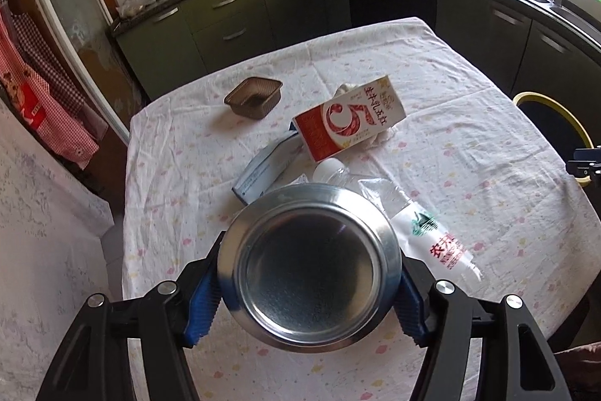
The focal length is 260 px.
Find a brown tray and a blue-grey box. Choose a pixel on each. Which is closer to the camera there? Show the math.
Brown tray: at (255, 97), depth ≈ 35.9 cm
Blue-grey box: at (268, 166), depth ≈ 27.0 cm
Depths: 27.0 < 35.9
Answer: blue-grey box
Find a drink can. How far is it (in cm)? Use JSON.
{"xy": [309, 267], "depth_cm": 8.3}
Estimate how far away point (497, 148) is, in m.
0.26
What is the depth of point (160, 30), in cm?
110.9
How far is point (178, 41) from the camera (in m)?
1.20
